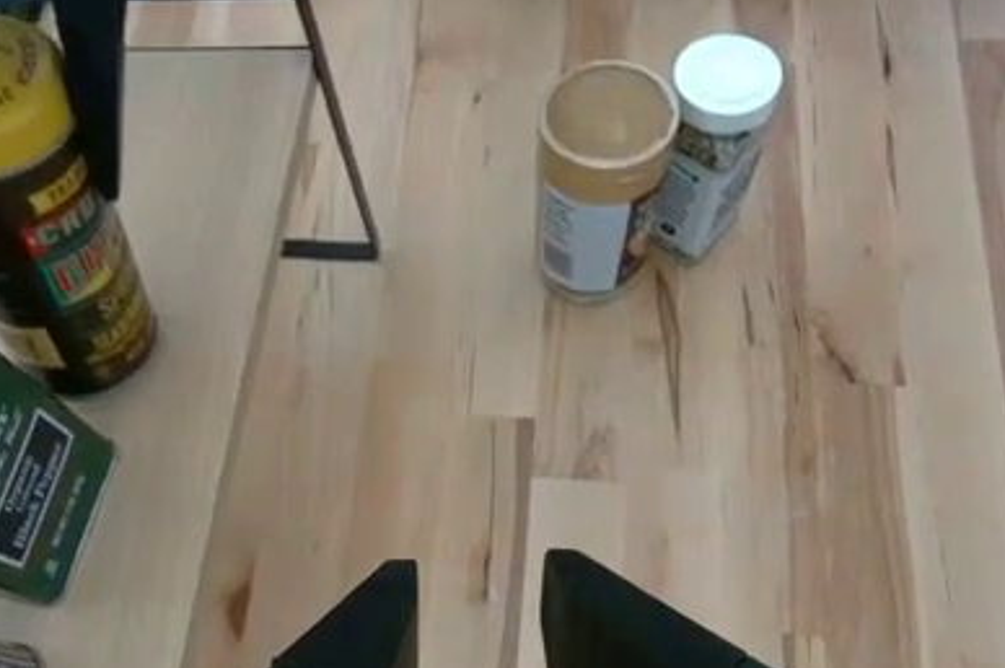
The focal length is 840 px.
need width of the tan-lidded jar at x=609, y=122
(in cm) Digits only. 5.0
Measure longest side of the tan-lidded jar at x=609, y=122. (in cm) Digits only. 11.2
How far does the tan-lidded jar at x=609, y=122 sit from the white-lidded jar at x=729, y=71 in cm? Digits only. 5.7
